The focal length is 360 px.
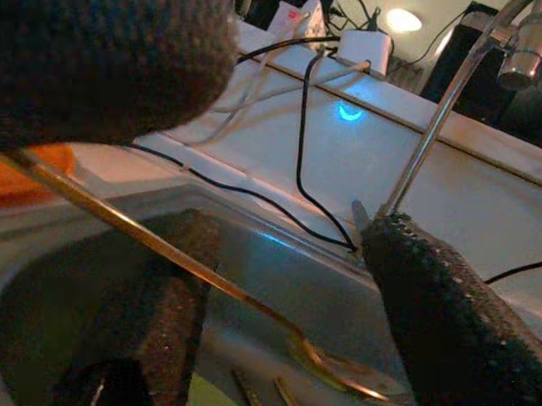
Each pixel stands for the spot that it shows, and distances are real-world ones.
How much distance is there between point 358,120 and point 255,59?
17.1cm

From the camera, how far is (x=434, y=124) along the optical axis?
1.443 ft

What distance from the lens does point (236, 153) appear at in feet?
1.82

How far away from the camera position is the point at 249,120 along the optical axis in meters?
0.54

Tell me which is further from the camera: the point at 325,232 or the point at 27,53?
the point at 325,232

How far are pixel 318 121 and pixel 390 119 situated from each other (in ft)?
0.34

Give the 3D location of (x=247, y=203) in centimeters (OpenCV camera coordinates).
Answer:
(-3.5, 0.0, 52.5)

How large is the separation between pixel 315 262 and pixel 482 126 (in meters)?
0.28

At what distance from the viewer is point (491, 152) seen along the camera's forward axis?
0.46m

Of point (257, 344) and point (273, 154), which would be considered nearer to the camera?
point (257, 344)

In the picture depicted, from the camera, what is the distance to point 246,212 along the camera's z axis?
19.11 inches

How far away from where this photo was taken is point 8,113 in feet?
0.13

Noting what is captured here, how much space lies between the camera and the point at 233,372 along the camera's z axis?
0.45 m

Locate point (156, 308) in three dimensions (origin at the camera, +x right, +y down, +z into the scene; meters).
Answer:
(-0.020, 0.018, 0.062)

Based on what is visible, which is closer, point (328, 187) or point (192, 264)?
point (192, 264)

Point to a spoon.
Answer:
[210,279]

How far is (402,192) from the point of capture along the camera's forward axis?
459mm

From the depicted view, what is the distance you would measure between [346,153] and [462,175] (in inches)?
6.34
